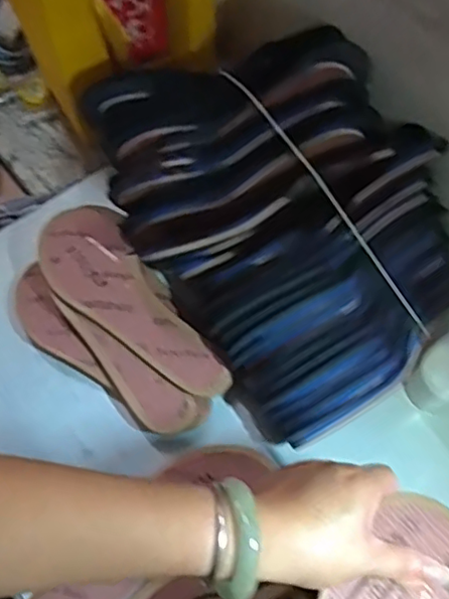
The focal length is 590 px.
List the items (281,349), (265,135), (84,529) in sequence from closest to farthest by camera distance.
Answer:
(84,529) → (281,349) → (265,135)

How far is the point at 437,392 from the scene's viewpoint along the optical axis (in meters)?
0.53

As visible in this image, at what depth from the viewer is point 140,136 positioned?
0.58 m

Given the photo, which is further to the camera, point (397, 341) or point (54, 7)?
point (54, 7)

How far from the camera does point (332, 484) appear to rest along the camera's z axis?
346mm

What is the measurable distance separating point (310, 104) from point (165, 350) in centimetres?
25.4

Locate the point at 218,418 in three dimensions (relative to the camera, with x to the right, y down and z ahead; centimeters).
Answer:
(-0.5, 11.5, 56.4)

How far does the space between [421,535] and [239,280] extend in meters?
0.26

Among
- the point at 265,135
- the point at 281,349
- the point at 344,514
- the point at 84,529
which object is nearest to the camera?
the point at 84,529

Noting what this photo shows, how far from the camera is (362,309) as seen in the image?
0.52 m

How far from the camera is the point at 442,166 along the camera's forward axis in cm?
56.2

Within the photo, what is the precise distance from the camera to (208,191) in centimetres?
56.0

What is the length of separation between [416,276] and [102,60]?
380mm

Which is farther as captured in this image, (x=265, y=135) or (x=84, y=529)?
(x=265, y=135)

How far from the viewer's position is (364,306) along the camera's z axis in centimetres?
51.8

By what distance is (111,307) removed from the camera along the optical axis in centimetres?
56.4

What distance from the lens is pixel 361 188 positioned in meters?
0.54

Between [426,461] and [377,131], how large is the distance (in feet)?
1.02

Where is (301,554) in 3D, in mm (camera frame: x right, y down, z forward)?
(43, 143, 318)

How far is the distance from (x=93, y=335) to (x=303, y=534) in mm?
317

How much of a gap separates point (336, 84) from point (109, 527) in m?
0.41

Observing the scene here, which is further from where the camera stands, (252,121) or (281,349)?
(252,121)

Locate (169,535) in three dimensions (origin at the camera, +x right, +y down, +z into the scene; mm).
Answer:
(-29, 124, 300)
